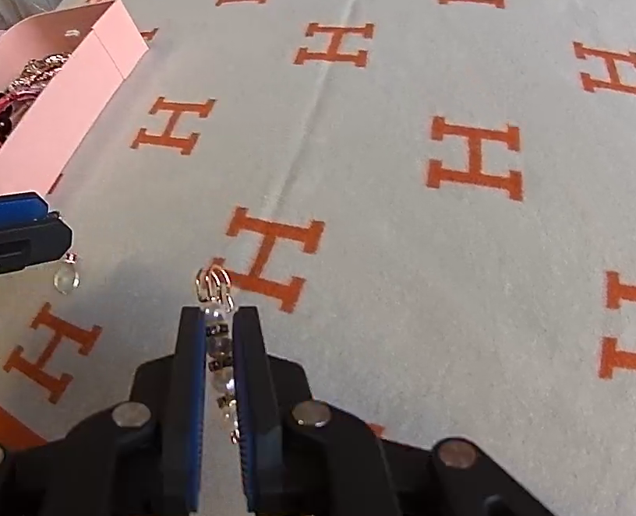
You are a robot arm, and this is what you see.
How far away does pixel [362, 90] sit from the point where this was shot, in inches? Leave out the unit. 9.8
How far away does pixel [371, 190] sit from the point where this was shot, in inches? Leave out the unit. 8.6
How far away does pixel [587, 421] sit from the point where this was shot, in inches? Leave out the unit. 5.9
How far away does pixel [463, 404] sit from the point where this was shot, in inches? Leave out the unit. 6.5
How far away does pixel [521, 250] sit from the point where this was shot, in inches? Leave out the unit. 7.5
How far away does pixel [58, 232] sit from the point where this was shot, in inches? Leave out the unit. 6.8
